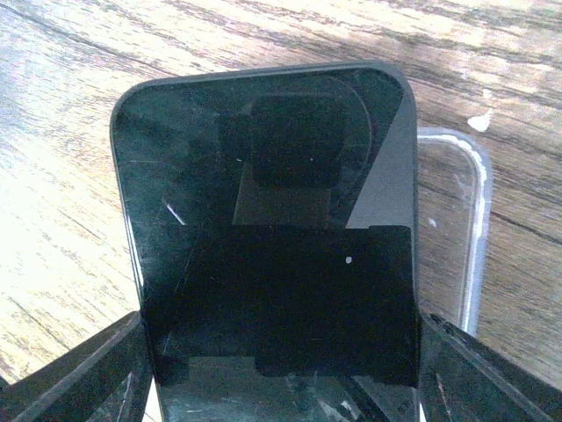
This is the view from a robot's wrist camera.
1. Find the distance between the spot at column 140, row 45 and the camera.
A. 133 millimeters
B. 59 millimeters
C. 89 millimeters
A
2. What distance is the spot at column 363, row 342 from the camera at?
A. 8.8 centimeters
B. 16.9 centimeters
A
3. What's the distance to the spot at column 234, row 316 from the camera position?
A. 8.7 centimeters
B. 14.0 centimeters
A
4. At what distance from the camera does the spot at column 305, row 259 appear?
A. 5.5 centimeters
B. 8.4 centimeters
B
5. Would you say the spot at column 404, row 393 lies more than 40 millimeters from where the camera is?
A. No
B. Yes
B
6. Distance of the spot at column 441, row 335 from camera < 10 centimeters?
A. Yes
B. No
A
